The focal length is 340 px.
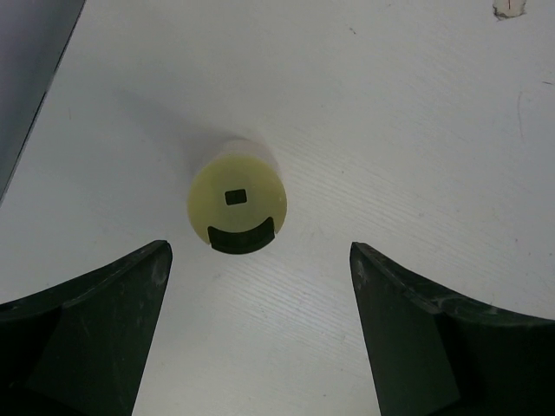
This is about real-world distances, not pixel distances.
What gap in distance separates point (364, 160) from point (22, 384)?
248 mm

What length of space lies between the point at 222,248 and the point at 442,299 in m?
0.103

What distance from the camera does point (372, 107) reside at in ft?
0.857

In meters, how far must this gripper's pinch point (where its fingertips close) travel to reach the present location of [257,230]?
0.015

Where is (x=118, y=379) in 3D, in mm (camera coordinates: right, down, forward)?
(-46, 51, 102)

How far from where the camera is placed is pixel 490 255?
0.962 ft

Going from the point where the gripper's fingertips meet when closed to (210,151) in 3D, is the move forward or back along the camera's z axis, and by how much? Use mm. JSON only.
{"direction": "forward", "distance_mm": 108}

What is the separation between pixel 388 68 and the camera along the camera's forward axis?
257 millimetres

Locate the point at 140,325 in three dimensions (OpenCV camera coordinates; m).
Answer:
(-0.046, 0.040, 0.119)

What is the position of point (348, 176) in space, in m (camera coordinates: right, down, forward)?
(0.061, -0.028, 0.270)

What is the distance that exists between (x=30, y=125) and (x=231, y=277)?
0.619 feet

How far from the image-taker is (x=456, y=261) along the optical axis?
291 millimetres

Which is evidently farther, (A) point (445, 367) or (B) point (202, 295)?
(B) point (202, 295)

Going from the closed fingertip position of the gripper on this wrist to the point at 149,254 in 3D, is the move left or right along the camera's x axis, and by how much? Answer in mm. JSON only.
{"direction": "left", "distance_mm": 40}

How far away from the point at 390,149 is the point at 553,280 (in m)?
0.198

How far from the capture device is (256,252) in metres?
0.275

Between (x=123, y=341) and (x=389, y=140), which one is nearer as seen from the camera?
(x=123, y=341)

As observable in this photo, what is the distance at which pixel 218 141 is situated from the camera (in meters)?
0.256

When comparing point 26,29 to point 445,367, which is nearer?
point 445,367

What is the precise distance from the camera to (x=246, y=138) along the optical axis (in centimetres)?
25.8

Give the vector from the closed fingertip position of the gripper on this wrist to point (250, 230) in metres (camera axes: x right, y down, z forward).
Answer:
(-0.005, -0.007, 0.012)

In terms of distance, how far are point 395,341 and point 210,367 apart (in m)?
0.234

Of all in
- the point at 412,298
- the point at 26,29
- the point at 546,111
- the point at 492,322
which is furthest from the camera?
the point at 546,111

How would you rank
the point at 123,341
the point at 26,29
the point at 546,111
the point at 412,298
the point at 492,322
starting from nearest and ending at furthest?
the point at 492,322
the point at 412,298
the point at 123,341
the point at 26,29
the point at 546,111

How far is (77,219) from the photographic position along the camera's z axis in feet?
0.847

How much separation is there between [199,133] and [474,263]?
0.837 ft

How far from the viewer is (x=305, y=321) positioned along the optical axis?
29.0cm
